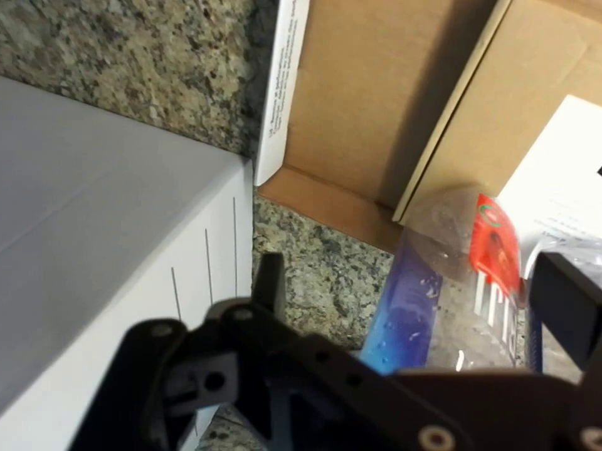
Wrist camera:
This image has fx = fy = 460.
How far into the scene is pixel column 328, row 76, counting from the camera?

around 308 millimeters

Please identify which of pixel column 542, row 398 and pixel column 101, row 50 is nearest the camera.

pixel column 542, row 398

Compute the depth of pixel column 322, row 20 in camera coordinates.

around 287 millimeters

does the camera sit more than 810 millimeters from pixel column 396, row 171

no

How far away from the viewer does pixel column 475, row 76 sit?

around 250 millimeters

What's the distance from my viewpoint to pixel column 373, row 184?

around 347 millimeters

